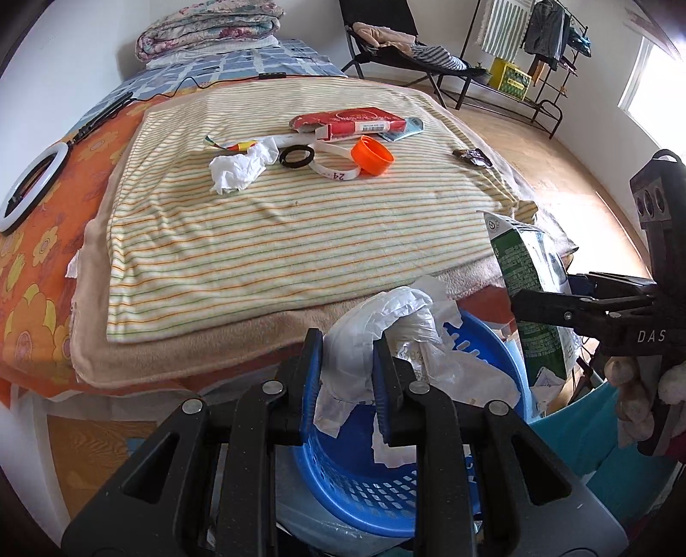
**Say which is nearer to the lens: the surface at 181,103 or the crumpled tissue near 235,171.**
the crumpled tissue near 235,171

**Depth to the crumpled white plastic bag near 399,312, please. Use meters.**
0.116 m

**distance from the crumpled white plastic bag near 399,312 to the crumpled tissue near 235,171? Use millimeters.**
197 mm

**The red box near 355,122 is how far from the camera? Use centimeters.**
28.6 cm

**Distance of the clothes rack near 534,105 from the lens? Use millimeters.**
1597 mm

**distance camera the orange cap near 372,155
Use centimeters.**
25.7 cm

